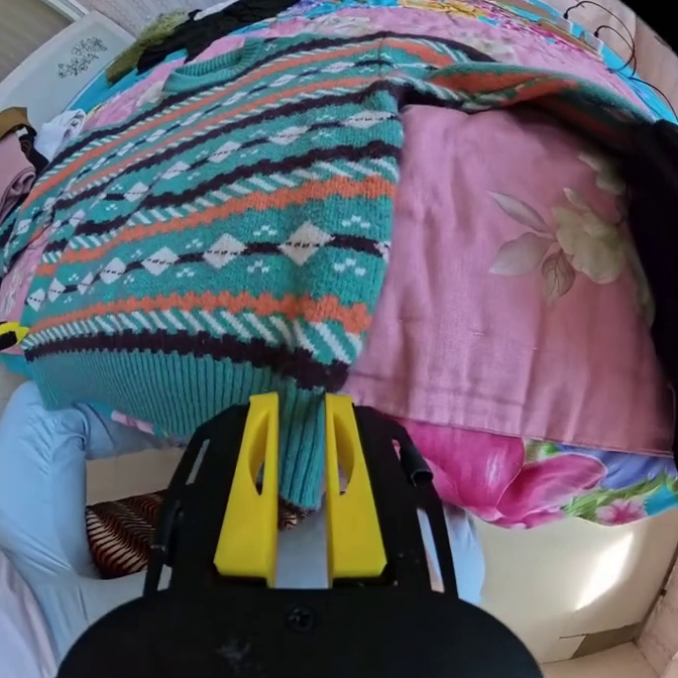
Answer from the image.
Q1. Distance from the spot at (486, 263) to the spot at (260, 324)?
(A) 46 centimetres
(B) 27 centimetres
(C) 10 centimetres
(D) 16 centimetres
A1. D

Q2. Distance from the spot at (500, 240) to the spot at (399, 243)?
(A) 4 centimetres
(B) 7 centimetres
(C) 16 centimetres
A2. B

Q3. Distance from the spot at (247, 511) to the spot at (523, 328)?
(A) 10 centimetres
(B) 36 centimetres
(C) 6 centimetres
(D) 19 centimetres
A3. D

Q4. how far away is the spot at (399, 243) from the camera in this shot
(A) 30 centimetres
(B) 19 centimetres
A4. B

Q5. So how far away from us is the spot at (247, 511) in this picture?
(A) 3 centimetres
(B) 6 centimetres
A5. B

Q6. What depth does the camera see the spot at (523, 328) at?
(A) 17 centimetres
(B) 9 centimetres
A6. A

